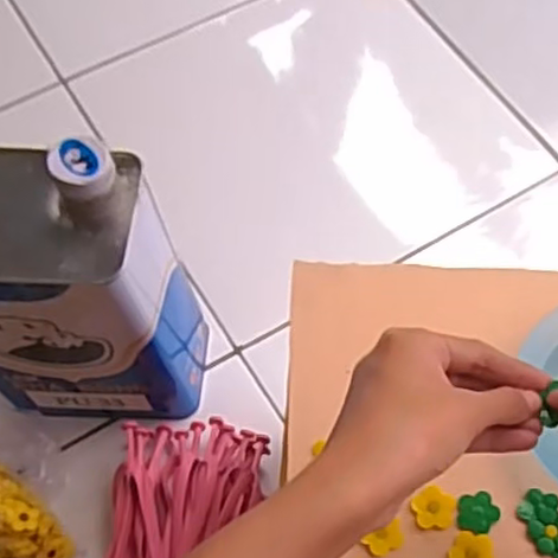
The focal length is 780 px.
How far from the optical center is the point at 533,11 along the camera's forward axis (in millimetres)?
947

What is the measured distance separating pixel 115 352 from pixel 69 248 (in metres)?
0.101

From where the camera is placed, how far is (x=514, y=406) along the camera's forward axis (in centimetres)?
33.4

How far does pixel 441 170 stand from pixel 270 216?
0.190m

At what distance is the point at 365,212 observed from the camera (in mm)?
849

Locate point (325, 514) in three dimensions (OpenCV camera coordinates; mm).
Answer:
(16, 82, 267)

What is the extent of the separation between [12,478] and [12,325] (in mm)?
142

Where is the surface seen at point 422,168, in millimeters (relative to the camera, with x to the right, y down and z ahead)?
(156, -118, 853)

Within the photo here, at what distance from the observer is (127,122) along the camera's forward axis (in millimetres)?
901

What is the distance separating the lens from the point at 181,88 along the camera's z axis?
926 mm

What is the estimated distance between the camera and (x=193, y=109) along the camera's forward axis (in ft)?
3.010

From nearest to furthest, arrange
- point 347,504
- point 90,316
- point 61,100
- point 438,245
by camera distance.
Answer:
point 347,504
point 90,316
point 438,245
point 61,100

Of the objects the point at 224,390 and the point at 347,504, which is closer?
the point at 347,504

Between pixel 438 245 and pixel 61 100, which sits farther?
pixel 61 100

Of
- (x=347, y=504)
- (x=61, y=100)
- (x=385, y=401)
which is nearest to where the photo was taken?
(x=347, y=504)

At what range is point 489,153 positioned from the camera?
0.829 metres

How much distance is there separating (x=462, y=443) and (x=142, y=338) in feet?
1.073

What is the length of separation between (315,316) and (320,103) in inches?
19.35

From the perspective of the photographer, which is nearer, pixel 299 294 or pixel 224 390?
pixel 299 294

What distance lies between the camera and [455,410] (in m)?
0.309

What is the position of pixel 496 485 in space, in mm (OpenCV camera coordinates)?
(119, 113, 410)

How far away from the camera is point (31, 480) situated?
660 mm

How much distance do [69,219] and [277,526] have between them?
339 millimetres
